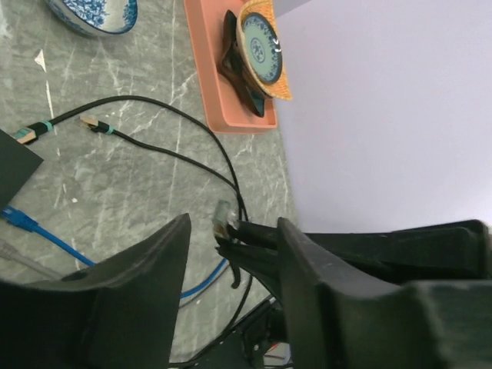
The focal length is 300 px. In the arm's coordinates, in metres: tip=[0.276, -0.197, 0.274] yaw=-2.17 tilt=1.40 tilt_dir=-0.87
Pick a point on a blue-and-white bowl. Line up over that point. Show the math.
Blue-and-white bowl: pixel (96, 18)
Spot straight below the gripper: (15, 257)
Error right in the picture ≈ 0.004 m
Error up in the picture ≈ 0.302 m
Picture right, in the arm's axes = (cos(yaw), sin(yaw)) = (cos(-2.17), sin(-2.17)) = (-0.564, -0.826)
Picture up, in the arm's axes = (-sin(yaw), cos(yaw)) = (0.826, -0.564)
Move = error right · picture right + error up · picture up = 0.004 · (-0.564, -0.826) + 0.302 · (0.826, -0.564) = (0.247, -0.174) m
Goal = tip + move = (0.276, -0.197) + (0.247, -0.174) = (0.523, -0.371) m
Distance to move = √(0.247² + (-0.174)²) = 0.302 m
Lined up already (within 0.02 m)? 0.302 ≥ 0.02, so no
